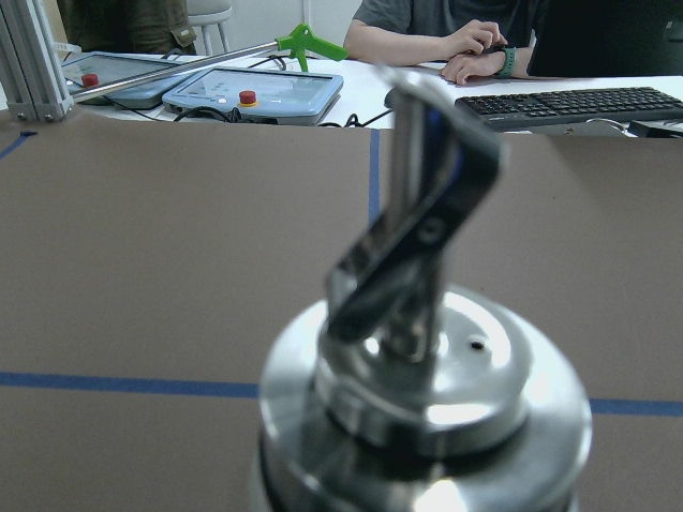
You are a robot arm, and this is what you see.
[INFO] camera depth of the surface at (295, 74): 101.5 centimetres.
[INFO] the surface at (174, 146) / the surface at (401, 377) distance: 47.7 centimetres.
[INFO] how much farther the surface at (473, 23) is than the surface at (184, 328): 74.8 centimetres.
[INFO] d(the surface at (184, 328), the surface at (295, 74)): 80.6 centimetres.
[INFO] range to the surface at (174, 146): 55.7 centimetres.
